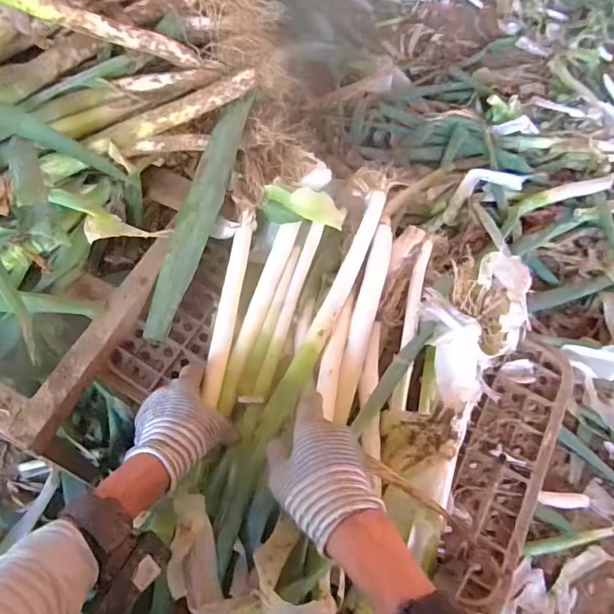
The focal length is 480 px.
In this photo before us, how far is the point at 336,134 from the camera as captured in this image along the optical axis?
1.084m

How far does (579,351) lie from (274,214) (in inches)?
26.75

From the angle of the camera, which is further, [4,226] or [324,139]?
[324,139]

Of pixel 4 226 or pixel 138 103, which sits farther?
pixel 138 103

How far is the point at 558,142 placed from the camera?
1180 millimetres

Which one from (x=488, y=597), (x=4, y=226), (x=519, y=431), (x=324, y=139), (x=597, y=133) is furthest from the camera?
(x=597, y=133)

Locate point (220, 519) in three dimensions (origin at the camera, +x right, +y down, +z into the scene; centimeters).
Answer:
(-8.5, 20.4, 45.9)

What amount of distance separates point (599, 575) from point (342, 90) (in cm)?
104.6

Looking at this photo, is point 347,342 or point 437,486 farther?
point 347,342

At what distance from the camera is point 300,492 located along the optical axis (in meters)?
0.371

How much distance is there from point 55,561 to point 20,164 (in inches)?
13.47

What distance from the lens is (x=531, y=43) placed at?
135.8 centimetres

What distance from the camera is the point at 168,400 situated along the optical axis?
43.2 centimetres

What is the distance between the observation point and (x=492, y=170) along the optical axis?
1.081 metres

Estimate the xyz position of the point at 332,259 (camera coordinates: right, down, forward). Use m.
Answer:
(0.028, -0.060, 0.625)

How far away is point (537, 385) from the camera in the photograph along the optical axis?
2.112ft

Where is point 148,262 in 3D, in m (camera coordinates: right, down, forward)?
(-0.181, -0.050, 0.527)

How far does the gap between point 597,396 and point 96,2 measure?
0.992m

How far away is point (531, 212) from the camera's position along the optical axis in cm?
106.9

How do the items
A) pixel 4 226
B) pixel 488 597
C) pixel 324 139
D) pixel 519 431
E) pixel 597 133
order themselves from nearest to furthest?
pixel 4 226 → pixel 488 597 → pixel 519 431 → pixel 324 139 → pixel 597 133

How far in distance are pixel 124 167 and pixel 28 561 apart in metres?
0.397

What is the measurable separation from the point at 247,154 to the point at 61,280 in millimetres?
276

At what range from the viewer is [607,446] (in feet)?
3.005
